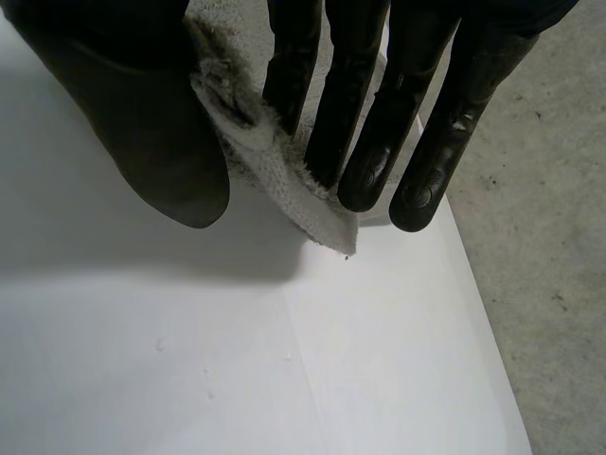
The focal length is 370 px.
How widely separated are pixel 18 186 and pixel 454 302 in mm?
464

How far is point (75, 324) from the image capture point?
0.093 metres

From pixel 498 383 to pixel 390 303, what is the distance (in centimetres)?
36.8

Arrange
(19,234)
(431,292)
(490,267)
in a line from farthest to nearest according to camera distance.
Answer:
1. (490,267)
2. (431,292)
3. (19,234)

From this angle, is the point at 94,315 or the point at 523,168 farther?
the point at 523,168

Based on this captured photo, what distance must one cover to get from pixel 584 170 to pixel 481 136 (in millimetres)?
152

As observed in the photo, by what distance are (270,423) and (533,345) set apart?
599 millimetres

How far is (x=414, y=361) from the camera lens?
28.3 cm

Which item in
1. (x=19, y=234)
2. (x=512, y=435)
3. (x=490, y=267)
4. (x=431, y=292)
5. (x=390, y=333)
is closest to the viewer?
(x=19, y=234)

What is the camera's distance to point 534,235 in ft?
1.897

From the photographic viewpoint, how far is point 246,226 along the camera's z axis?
6.53 inches

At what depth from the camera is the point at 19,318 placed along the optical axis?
0.277 ft

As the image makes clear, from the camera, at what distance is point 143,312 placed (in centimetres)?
10.9

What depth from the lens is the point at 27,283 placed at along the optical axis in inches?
3.45

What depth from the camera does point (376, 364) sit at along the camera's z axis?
22.7 cm

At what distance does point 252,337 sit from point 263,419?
0.029 metres

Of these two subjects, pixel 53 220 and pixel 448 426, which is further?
pixel 448 426

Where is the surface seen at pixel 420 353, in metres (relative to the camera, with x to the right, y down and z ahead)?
(0.098, 0.104, 0.301)

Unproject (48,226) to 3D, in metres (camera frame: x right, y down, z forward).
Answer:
(-0.065, 0.000, 0.095)

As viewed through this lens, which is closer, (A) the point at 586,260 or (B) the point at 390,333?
(B) the point at 390,333

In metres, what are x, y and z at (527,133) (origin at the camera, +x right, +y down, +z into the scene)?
(0.356, -0.142, 0.577)

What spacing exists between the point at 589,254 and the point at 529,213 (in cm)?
9.7

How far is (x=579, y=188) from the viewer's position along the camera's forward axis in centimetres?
54.5
